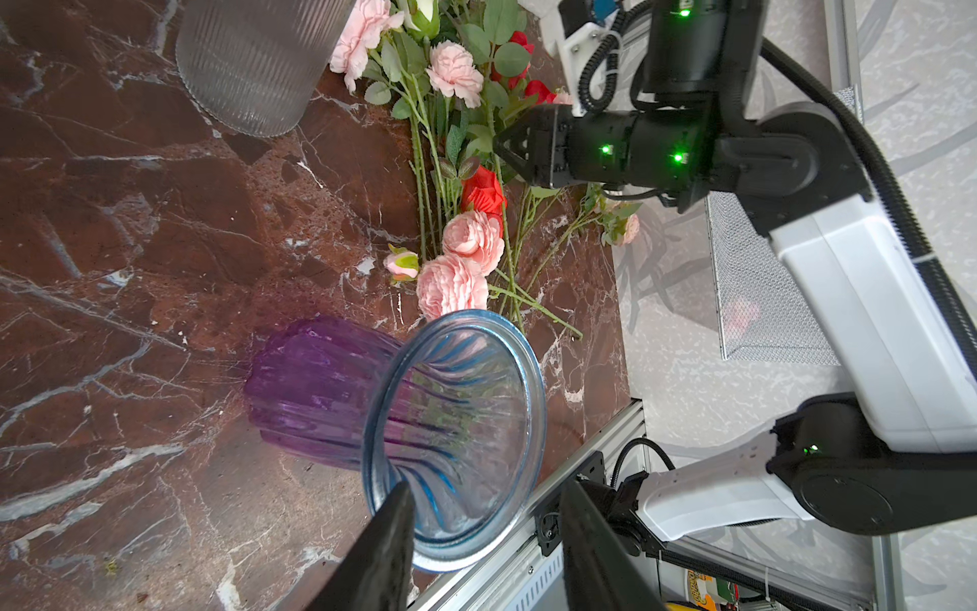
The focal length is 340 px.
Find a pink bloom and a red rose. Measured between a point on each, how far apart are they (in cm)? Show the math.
Pink bloom: at (453, 73), depth ~ 35.8 cm
Red rose: at (483, 198), depth ~ 39.2 cm
Difference across the image ~ 11.7 cm
Depth difference = 39.2 - 35.8 = 3.4 cm
Straight-line distance = sqrt(difference across the image**2 + depth difference**2) = sqrt(11.7**2 + 3.4**2) = 12.2 cm
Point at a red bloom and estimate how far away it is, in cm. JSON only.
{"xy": [517, 39], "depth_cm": 40.1}
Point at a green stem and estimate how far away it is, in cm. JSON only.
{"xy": [530, 302], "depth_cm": 53.3}
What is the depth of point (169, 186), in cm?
24.9
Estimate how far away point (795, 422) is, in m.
0.332
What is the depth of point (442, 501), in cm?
16.1
